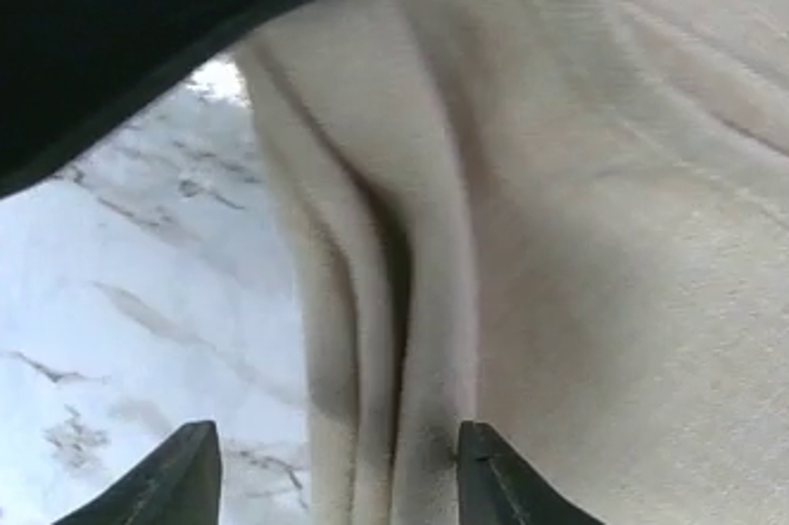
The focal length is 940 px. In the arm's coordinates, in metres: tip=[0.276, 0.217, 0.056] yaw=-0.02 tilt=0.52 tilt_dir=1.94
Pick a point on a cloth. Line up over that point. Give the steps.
Cloth: pixel (709, 165)
Spot straight below the gripper: (372, 374)
Offset right in the picture ≈ 0.056 m
Offset up in the picture ≈ 0.039 m
Picture right, in the arm's axes = (cos(yaw), sin(yaw)) = (cos(-0.02), sin(-0.02)) = (1.000, -0.020)
Picture up, in the arm's axes = (-sin(yaw), cos(yaw)) = (0.020, 1.000)
Move = offset right × picture right + offset up × picture up = 0.056 × (1.000, -0.020) + 0.039 × (0.020, 1.000) = (0.057, 0.038) m
Target = tip + move = (0.276, 0.217) + (0.057, 0.038) = (0.333, 0.255) m
Distance to move = √(0.057² + 0.038²) = 0.069 m
Lined up to begin with (within 0.02 m)? 0.069 ≥ 0.02, so no
